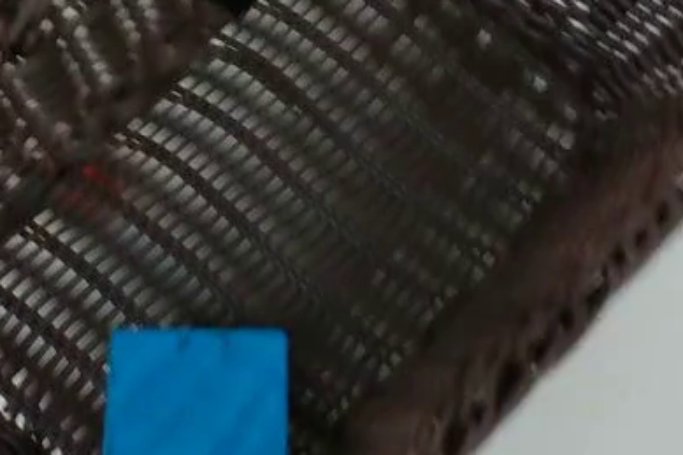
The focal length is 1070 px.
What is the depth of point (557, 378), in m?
0.46
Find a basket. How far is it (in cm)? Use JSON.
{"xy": [496, 72], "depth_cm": 45.0}
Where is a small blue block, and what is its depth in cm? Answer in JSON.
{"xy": [195, 420], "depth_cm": 31.4}
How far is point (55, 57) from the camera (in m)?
0.35
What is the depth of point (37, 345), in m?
0.39
